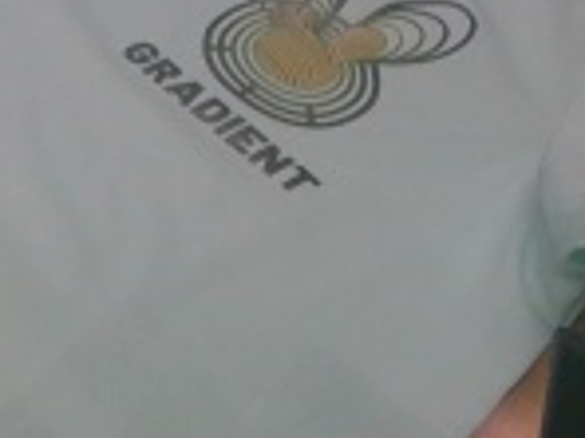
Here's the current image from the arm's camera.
Of the spot at pixel 341,100 and the spot at pixel 531,396, the one with the larger depth is the spot at pixel 341,100.
From the lens, the spot at pixel 33,278 is about 8 inches away.
Relative to the camera, the spot at pixel 258,230 sits at a depth of 8 inches.
The distance between the lens and the spot at pixel 337,357 is 8 inches.
The real-world distance between the spot at pixel 33,278 and the spot at pixel 341,100 is approximately 4 inches.
Straight-line distance, the spot at pixel 357,337 to the spot at pixel 53,140: 4 inches.
From the viewpoint of this photo, the spot at pixel 53,140 is 9 inches away.
